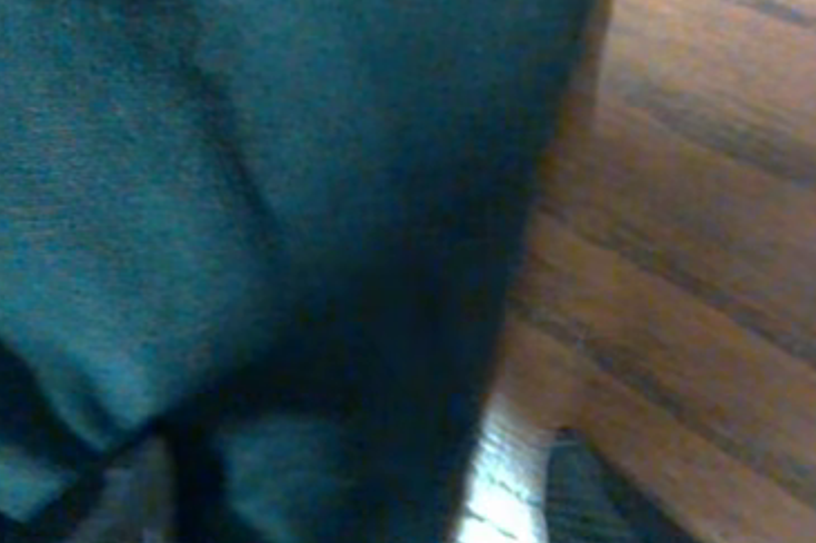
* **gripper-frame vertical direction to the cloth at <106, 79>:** up
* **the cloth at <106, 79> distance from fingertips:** 7 centimeters
